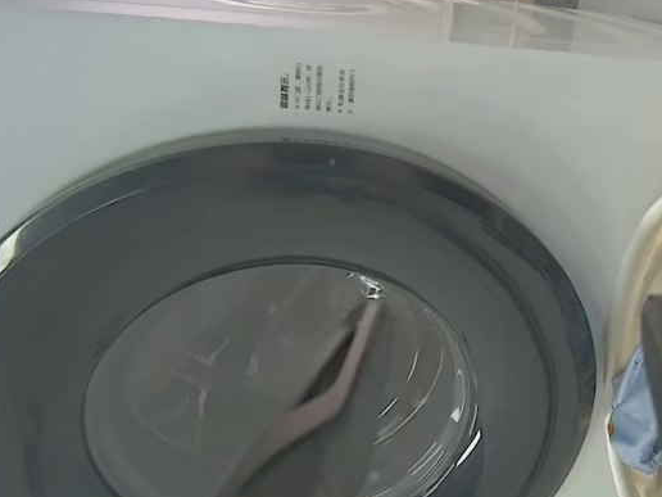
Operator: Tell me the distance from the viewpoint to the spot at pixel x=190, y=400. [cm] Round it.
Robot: 56 centimetres
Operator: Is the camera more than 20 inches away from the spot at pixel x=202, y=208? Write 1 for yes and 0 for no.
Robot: 0
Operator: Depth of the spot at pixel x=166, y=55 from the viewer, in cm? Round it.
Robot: 42 centimetres
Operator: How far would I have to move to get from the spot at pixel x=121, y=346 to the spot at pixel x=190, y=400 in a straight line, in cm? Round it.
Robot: 8 centimetres
